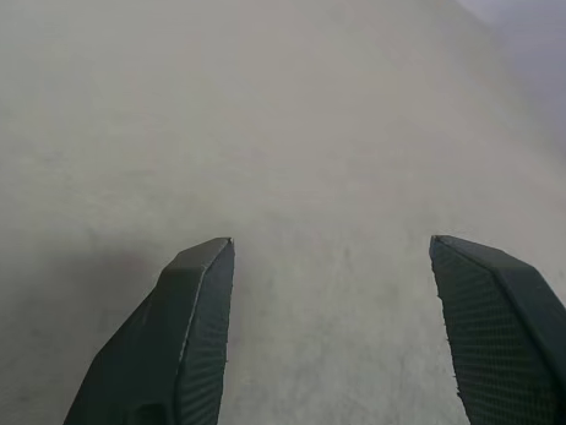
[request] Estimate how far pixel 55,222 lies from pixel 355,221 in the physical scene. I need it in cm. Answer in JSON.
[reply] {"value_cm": 12.1}
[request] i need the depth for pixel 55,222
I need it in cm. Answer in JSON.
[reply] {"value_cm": 10.8}
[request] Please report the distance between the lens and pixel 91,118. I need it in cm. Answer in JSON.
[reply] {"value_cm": 13.1}
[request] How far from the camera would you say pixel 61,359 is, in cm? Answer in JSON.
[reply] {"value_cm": 9.3}
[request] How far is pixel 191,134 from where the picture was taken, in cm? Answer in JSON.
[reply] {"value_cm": 15.6}
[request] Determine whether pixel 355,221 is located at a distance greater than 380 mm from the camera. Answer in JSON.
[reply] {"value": false}
